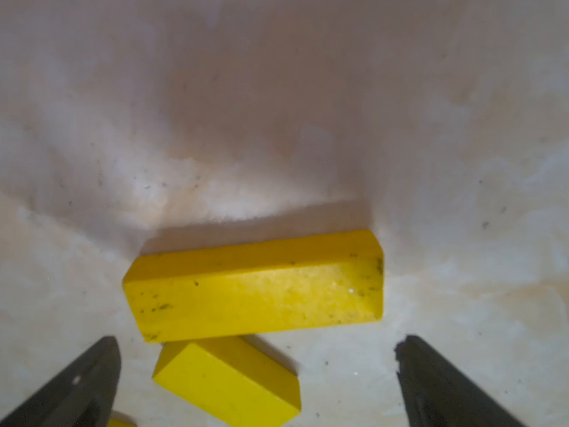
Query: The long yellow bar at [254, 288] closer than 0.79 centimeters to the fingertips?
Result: no
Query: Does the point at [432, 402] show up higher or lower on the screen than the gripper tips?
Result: lower
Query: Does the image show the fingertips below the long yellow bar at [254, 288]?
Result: yes
